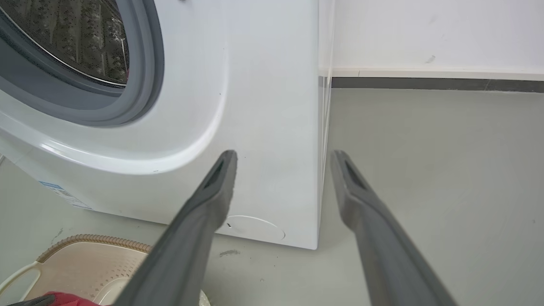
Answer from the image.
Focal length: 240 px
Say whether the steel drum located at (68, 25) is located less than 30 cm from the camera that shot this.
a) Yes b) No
b)
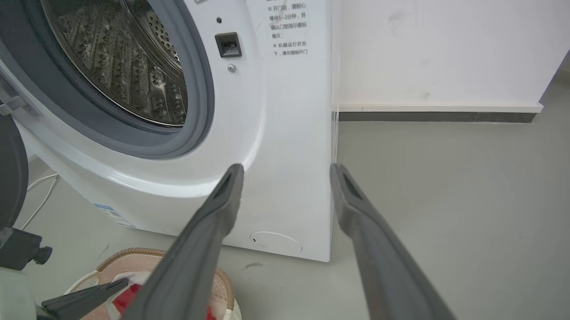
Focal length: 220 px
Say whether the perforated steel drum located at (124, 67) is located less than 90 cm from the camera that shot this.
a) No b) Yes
b)
